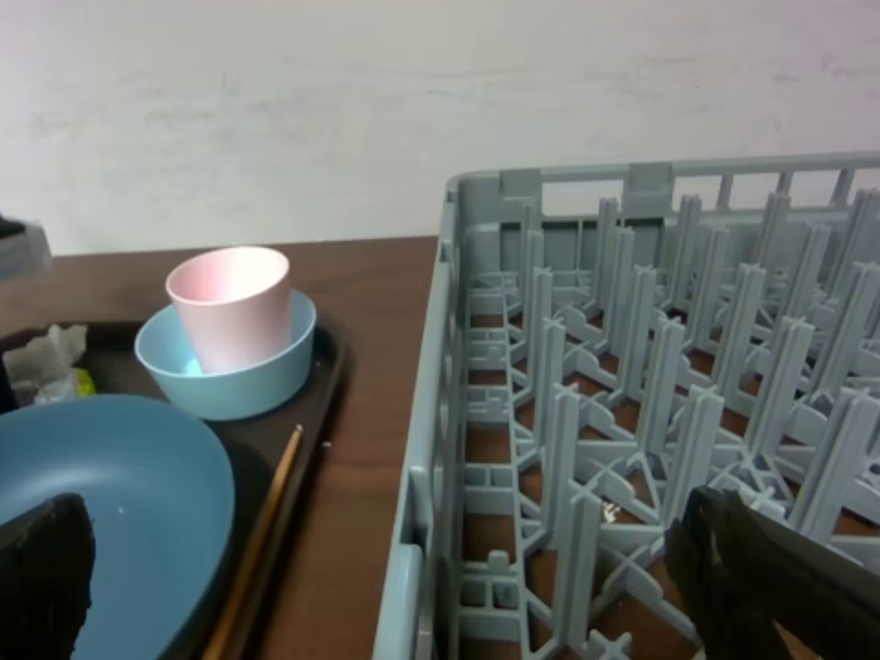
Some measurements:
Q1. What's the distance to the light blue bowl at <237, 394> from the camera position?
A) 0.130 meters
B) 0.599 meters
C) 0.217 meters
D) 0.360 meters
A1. D

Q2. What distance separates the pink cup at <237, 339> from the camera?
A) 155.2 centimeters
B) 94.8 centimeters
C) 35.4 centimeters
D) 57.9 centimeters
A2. C

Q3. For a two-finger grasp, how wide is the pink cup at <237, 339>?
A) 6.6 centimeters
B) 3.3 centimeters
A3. A

